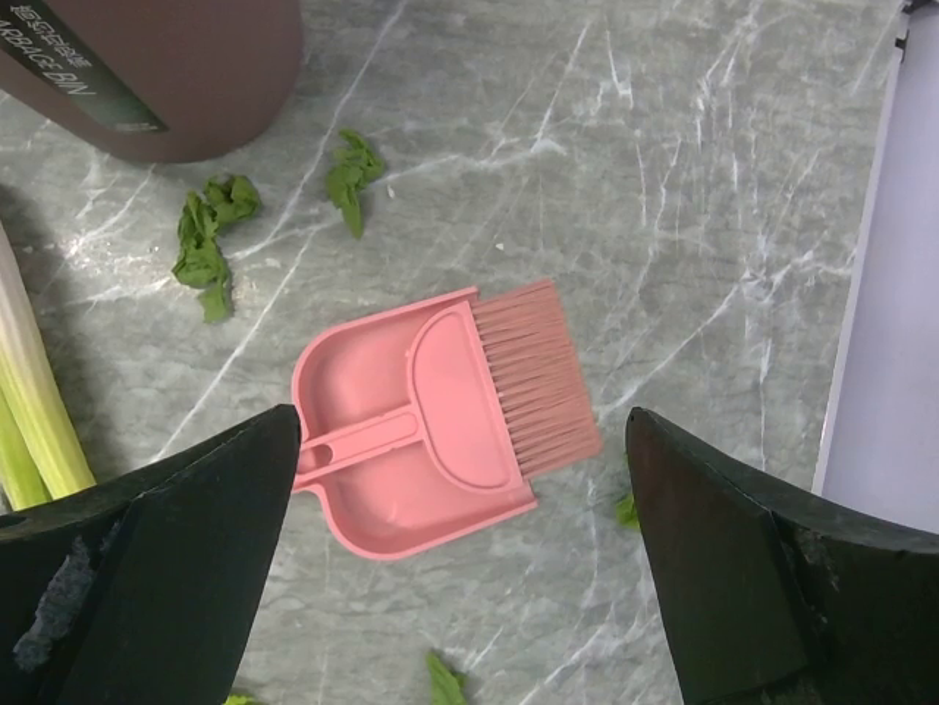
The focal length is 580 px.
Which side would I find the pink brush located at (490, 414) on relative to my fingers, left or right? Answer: From what I can see, right.
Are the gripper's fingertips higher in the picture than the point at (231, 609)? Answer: Yes.
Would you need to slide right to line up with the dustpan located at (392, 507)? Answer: No.
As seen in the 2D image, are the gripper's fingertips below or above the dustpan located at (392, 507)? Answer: The gripper's fingertips appear above the dustpan located at (392, 507) in the 2D image.
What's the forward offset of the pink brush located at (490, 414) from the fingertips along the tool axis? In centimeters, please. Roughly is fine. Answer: Still 12 centimeters.
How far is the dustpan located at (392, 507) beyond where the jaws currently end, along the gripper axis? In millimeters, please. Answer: That'd be 71 millimeters.
